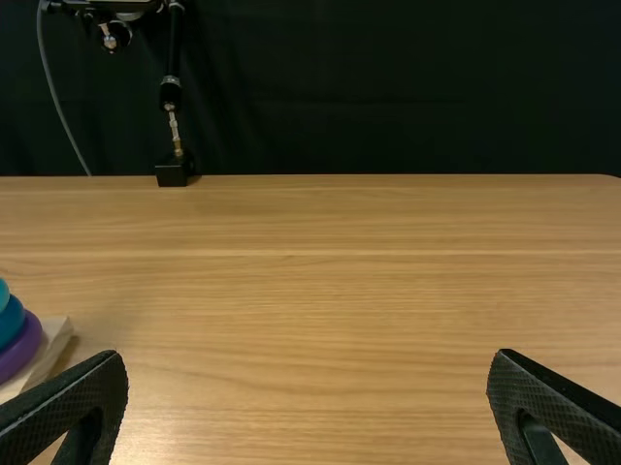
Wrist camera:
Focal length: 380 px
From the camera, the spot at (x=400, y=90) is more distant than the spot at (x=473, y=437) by 412 mm.
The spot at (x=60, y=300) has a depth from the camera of 359 mm.
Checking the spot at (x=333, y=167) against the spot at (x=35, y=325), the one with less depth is the spot at (x=35, y=325).
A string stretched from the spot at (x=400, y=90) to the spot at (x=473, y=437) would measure 562 mm.
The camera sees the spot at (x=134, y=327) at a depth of 326 mm.
